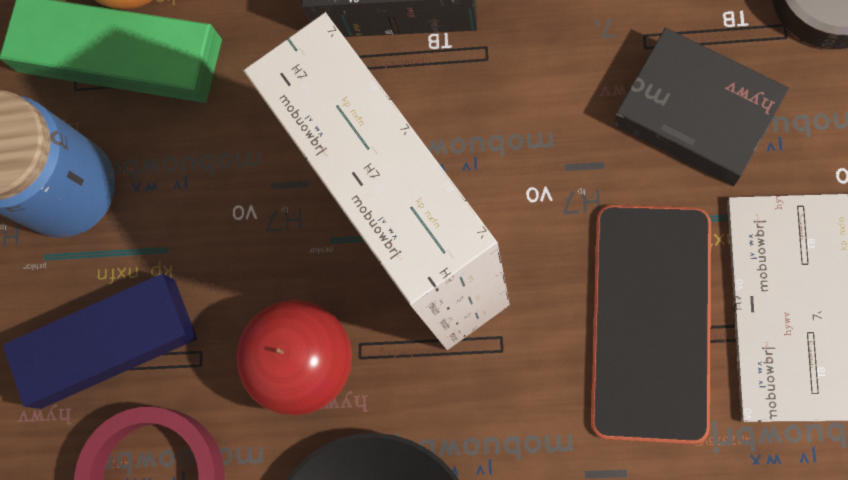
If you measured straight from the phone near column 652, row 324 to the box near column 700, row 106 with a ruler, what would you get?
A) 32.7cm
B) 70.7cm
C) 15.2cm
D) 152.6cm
C
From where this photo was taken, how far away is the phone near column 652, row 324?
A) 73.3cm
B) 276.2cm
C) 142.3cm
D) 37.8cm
A
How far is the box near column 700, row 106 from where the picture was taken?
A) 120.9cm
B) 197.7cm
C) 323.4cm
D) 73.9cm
D
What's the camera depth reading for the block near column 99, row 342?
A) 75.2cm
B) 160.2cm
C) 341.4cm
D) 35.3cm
A
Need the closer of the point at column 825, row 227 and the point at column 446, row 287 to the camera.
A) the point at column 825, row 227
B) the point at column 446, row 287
B
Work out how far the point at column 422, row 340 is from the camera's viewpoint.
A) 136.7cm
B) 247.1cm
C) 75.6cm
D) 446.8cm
C
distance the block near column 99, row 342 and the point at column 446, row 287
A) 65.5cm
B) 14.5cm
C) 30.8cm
C
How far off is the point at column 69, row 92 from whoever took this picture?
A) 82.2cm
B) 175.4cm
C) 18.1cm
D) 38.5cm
A
